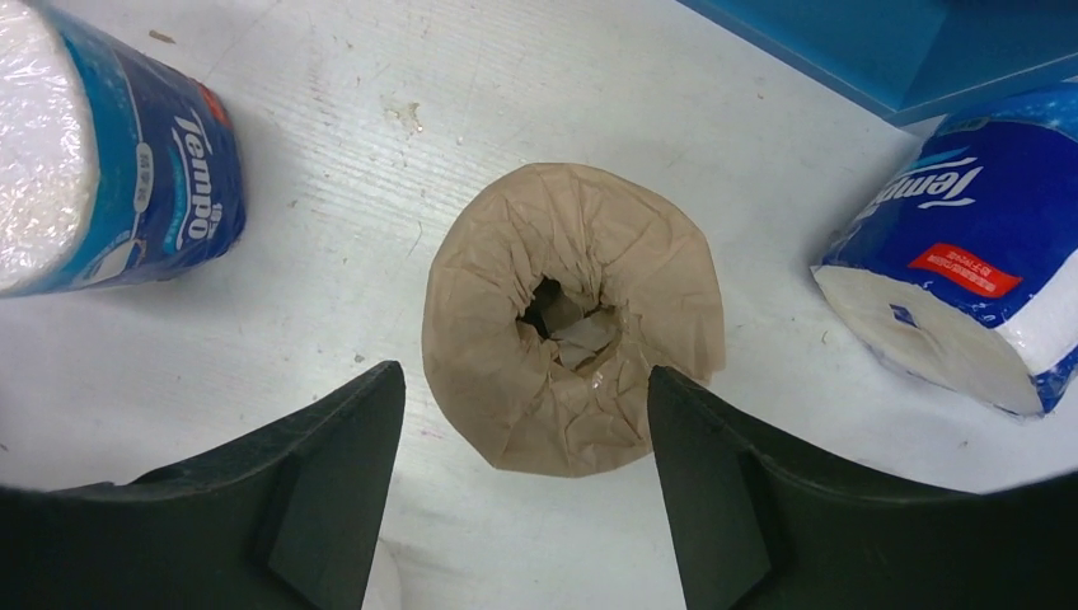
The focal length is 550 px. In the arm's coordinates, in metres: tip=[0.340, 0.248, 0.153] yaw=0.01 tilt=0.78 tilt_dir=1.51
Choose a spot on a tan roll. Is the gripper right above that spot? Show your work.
Tan roll: pixel (572, 318)
Spot straight below the gripper: (517, 350)
Offset right in the picture ≈ 0.022 m
Offset up in the picture ≈ 0.008 m
Picture right, in the arm's axes = (cos(yaw), sin(yaw)) = (cos(0.01), sin(0.01)) = (1.000, 0.010)
Picture up, in the arm's axes = (-sin(yaw), cos(yaw)) = (-0.010, 1.000)
Move = offset right × picture right + offset up × picture up = 0.022 × (1.000, 0.010) + 0.008 × (-0.010, 1.000) = (0.022, 0.008) m
Target = tip + move = (0.340, 0.248) + (0.022, 0.008) = (0.362, 0.256) m
Distance to move = √(0.022² + 0.008²) = 0.023 m
Lined up (within 0.02 m)? 0.023 ≥ 0.02, so no
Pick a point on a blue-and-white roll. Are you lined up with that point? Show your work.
Blue-and-white roll: pixel (115, 153)
Spot straight below the gripper: (517, 350)
Offset right in the picture ≈ -0.132 m
Offset up in the picture ≈ 0.064 m
Picture right, in the arm's axes = (cos(yaw), sin(yaw)) = (cos(0.01), sin(0.01)) = (1.000, 0.010)
Picture up, in the arm's axes = (-sin(yaw), cos(yaw)) = (-0.010, 1.000)
Move = offset right × picture right + offset up × picture up = -0.132 × (1.000, 0.010) + 0.064 × (-0.010, 1.000) = (-0.133, 0.063) m
Target = tip + move = (0.340, 0.248) + (-0.133, 0.063) = (0.207, 0.311) m
Distance to move = √((-0.133)² + 0.063²) = 0.147 m
Lined up (within 0.02 m)? 0.147 ≥ 0.02, so no
